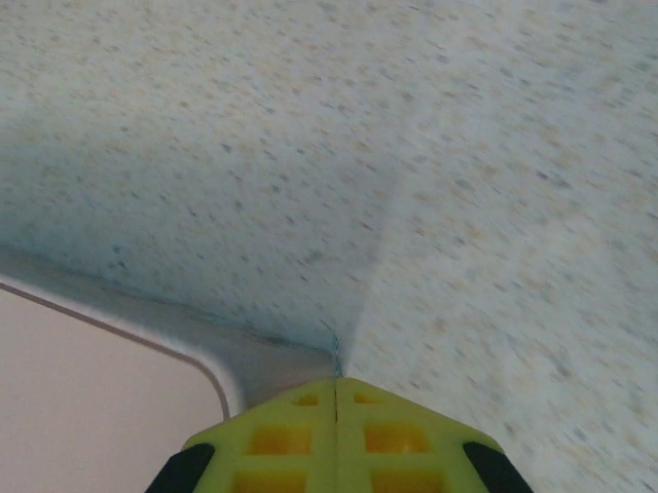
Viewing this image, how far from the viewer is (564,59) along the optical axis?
16.2 centimetres

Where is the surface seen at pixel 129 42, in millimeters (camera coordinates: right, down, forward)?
(-121, -125, 239)

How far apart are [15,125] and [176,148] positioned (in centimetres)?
12.9

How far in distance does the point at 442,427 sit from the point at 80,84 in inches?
10.97

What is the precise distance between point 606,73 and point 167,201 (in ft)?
0.665

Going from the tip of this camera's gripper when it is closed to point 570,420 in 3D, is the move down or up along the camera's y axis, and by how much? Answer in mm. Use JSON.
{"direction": "down", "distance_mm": 23}

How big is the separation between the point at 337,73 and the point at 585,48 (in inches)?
4.10

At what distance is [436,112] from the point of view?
0.173 meters

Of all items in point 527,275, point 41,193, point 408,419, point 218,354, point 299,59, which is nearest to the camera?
point 408,419

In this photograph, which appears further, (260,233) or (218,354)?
(260,233)

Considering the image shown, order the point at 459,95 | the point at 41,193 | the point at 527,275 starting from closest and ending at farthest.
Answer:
the point at 527,275, the point at 459,95, the point at 41,193

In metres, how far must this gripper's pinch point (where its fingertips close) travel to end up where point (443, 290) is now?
0.079

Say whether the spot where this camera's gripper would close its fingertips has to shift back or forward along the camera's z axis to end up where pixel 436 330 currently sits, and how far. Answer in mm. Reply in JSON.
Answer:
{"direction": "forward", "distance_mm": 61}

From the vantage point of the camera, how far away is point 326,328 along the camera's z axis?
0.167m

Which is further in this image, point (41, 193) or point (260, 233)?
point (41, 193)

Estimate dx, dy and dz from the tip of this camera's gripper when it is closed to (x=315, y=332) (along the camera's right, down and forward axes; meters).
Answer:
(-0.008, -0.001, 0.075)

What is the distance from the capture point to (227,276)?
0.609 ft

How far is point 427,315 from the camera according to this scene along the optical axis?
15.6cm

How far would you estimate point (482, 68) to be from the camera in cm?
17.1

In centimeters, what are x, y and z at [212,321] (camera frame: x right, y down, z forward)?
(-5.1, 3.1, 17.3)

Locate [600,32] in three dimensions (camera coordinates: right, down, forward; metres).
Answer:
(0.109, -0.088, 0.160)

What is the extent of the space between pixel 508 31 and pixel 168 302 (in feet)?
0.643

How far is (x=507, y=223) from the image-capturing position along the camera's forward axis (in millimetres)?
155

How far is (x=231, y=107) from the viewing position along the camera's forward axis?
20.6 centimetres

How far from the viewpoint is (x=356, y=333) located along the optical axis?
0.163m

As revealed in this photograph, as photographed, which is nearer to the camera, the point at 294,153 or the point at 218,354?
the point at 218,354

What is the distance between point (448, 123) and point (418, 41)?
0.147 feet
